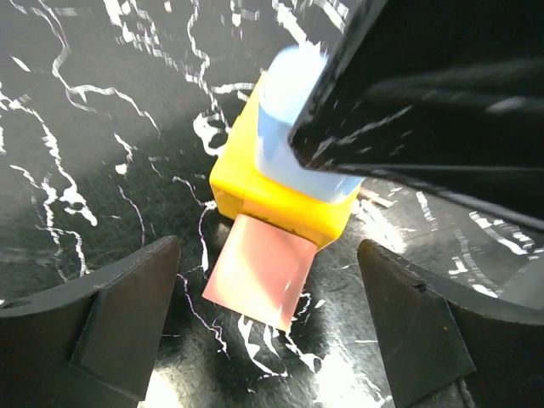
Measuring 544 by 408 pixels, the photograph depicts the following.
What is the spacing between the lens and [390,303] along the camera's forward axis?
0.115 metres

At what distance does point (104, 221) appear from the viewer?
0.187 meters

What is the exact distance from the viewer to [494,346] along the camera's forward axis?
6.3 centimetres

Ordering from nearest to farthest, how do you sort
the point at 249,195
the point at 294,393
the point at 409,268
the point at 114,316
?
the point at 114,316
the point at 409,268
the point at 249,195
the point at 294,393

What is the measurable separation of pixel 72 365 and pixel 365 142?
81mm

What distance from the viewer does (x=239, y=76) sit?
226 millimetres

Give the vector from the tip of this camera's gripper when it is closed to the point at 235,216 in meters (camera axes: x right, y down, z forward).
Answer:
(-0.017, -0.015, 0.017)

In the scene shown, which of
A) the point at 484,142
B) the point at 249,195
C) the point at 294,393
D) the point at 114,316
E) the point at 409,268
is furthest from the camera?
the point at 294,393

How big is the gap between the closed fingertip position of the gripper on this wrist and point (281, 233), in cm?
0.9

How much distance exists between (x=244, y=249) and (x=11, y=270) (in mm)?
129

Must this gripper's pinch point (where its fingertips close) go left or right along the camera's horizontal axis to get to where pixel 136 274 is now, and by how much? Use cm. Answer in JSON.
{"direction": "left", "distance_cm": 4.1}

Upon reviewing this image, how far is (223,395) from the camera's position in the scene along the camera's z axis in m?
0.172

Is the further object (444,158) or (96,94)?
(96,94)

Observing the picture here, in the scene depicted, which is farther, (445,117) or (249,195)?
(249,195)

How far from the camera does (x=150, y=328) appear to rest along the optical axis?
0.117 meters

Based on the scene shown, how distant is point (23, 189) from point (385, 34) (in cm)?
20.8

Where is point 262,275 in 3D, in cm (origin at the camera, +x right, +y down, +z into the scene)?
(-0.5, 3.0, 14.6)

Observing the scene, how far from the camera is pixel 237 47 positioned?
23.2cm

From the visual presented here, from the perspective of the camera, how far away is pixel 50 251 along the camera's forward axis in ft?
0.587

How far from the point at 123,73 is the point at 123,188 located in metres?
0.079

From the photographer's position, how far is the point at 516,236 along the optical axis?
0.730ft

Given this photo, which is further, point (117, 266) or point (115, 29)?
point (115, 29)

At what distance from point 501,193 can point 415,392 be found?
0.065 meters

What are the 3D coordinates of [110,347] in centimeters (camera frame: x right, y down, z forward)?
(-4.3, 3.7, 8.7)

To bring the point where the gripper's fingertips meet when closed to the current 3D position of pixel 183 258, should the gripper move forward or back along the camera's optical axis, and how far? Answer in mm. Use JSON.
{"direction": "forward", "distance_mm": 39}

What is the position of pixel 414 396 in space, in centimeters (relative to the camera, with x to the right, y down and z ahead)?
(4.1, 5.5, 9.6)

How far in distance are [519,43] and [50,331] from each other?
0.092 metres
